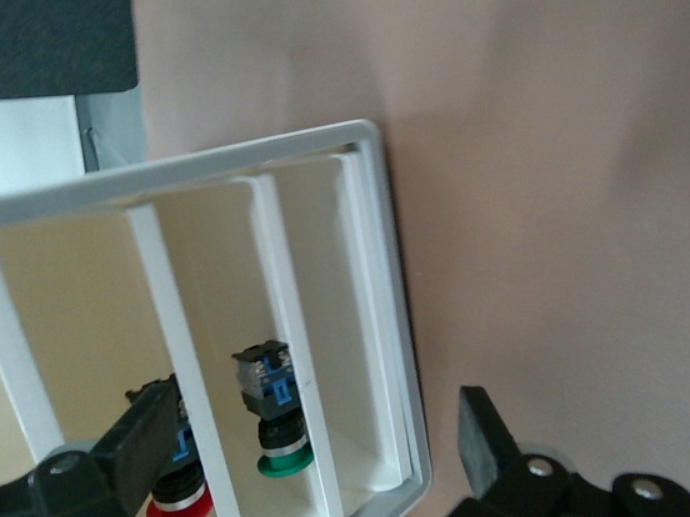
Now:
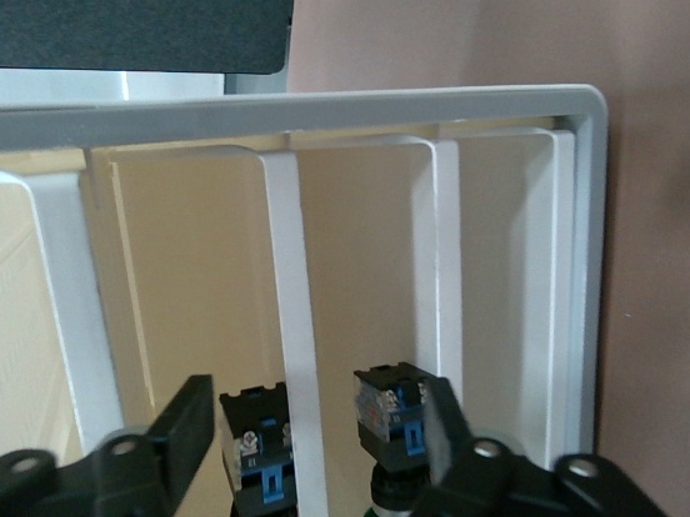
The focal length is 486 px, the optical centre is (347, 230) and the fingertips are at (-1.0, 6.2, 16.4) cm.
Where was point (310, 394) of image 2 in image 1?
[194, 373]
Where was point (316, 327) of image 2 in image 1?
[192, 326]
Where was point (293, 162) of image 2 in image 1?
[152, 211]
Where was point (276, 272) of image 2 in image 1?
[153, 290]
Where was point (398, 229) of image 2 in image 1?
[244, 241]
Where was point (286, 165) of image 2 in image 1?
[147, 214]
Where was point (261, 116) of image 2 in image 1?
[120, 184]
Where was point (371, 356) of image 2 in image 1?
[242, 340]
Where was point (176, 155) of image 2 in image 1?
[60, 222]
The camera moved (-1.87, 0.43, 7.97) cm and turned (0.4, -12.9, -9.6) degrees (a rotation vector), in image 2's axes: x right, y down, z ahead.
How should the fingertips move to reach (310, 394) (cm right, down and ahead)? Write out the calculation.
Match in image 1: (194, 373)
Lens distortion: small
Corrected for the turn = (194, 373) rotated by (-0.4, 12.9, 9.6) degrees = (287, 352)
Parallax in y = 352 - 394 = -42 px
Pixels from centre = 352 - 230 = 122 px
Depth = (focal length * move down - pixels from centre * move ahead) / parallax = (486 * 0.43 - 122 * 7.97) / (-42) = (208.98 - 972.34) / (-42) = -763.36 / (-42) = 18.2 cm
Right of the camera = (x - centre x) * depth / focal length = (310 - 347) * 18.2 / 486 = -1.4 cm
Down from the camera = (y - centre y) * depth / focal length = (394 - 230) * 18.2 / 486 = 6.1 cm
Offset = (right, down, depth) - fingertips = (-1.4, 6.1, 18.2) - (-1.0, 6.2, 16.4) = (-0.4, -0.1, 1.8) cm
Would closing now pinch that exact spot? no
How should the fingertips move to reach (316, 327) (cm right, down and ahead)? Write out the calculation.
Match in image 1: (192, 326)
Lens distortion: small, but there's too little parallax to triangulate reliably
Depth by eye ~ 24.8 cm
Right of the camera = (x - centre x) * depth / focal length = (316 - 347) * 24.8 / 486 = -1.6 cm
Down from the camera = (y - centre y) * depth / focal length = (327 - 230) * 24.8 / 486 = 4.9 cm
Offset = (right, down, depth) - fingertips = (-1.6, 4.9, 24.8) - (-1.0, 6.2, 16.4) = (-0.6, -1.3, 8.4) cm
Would closing now pinch that exact spot? no
